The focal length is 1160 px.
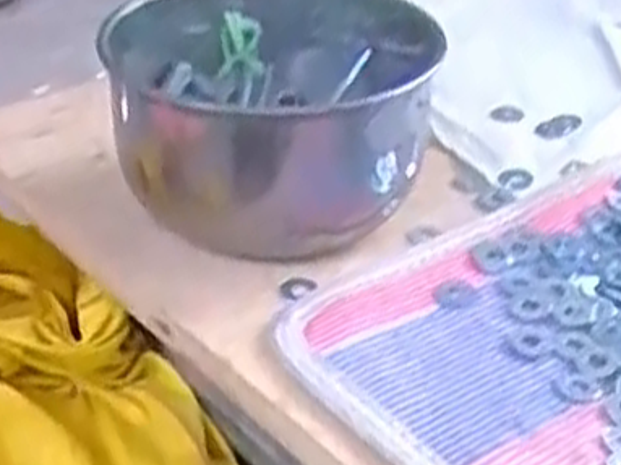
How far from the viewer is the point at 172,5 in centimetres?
65.4

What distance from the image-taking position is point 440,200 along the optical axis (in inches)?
25.01

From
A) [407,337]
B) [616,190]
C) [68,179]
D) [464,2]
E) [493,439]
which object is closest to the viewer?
[493,439]

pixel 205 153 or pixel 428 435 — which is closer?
pixel 428 435

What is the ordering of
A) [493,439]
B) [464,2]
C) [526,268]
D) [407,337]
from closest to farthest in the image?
[493,439] < [407,337] < [526,268] < [464,2]

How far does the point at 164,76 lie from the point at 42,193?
0.105 metres

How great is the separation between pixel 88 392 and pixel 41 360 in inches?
1.18

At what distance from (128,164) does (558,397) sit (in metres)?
0.265

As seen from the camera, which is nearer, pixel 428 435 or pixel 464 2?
pixel 428 435

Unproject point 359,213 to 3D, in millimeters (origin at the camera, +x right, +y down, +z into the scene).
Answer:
(24, -9, 574)

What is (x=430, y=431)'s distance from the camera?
0.462 metres

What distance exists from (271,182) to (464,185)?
0.126 metres

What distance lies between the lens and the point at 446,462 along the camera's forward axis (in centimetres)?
45.0

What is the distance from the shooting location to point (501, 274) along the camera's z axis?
56.4 cm

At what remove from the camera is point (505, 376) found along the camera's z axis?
49.2 centimetres

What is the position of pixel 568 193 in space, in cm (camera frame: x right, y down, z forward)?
(14.0, -2.1, 64.0)

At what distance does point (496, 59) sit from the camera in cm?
80.1

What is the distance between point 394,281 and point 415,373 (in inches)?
2.75

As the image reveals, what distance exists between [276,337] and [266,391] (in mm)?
40

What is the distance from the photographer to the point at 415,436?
0.460m

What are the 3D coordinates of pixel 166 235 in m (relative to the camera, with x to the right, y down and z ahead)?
(-0.075, 0.002, 0.604)

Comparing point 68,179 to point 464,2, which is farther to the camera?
point 464,2

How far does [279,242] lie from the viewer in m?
0.567
